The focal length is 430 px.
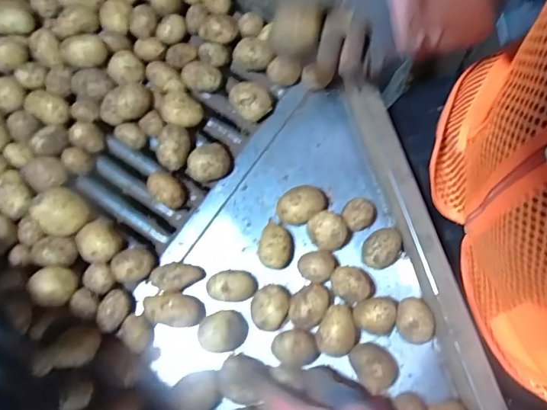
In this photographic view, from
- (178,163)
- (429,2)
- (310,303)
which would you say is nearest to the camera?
(429,2)

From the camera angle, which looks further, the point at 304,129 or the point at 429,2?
the point at 304,129

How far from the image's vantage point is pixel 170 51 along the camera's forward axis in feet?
1.84

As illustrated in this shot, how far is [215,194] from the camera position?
53.1cm

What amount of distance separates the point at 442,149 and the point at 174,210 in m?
0.33

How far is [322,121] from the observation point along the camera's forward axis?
556mm

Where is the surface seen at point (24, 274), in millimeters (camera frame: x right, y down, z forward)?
(-275, 77, 492)

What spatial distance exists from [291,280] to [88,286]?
0.755 ft

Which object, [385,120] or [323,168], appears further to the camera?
[323,168]

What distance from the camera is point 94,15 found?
22.52 inches

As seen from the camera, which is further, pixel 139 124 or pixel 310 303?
pixel 139 124

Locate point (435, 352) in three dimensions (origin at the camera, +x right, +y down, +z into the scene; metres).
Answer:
(0.181, 0.165, 0.464)

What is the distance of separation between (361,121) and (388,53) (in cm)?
11.7

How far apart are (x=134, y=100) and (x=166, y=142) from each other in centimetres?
6.2

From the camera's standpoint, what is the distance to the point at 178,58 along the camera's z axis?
0.57 metres

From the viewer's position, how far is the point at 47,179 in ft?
1.70

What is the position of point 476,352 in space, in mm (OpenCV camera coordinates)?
(203, 148, 413)

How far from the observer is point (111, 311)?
47.2cm

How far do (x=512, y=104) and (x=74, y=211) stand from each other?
454 mm

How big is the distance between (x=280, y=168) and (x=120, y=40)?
261mm

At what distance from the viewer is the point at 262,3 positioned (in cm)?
58.7

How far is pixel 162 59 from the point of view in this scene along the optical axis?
22.77 inches

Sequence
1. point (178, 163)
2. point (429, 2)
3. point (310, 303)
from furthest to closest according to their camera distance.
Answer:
point (178, 163), point (310, 303), point (429, 2)
